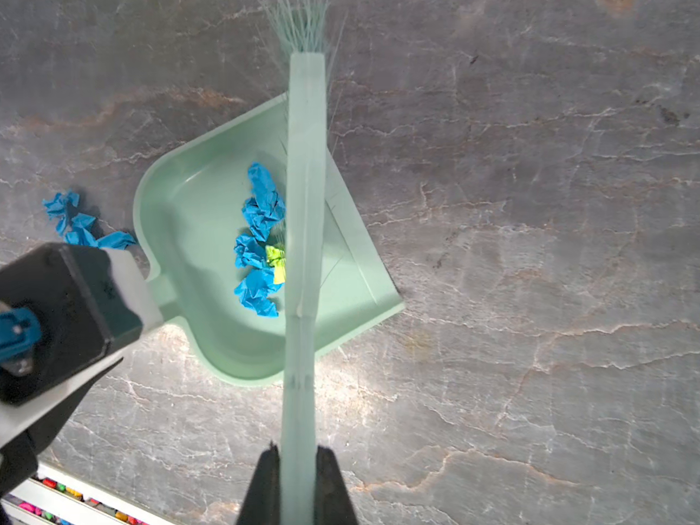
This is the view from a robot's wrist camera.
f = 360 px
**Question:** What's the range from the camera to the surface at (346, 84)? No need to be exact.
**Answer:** 0.23 m

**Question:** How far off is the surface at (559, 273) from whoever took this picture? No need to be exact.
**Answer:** 0.24 m

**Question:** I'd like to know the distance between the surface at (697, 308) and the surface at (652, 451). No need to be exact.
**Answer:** 0.09 m

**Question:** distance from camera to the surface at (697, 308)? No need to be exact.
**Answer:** 0.24 m

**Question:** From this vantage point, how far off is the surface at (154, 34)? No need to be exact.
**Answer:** 0.23 m

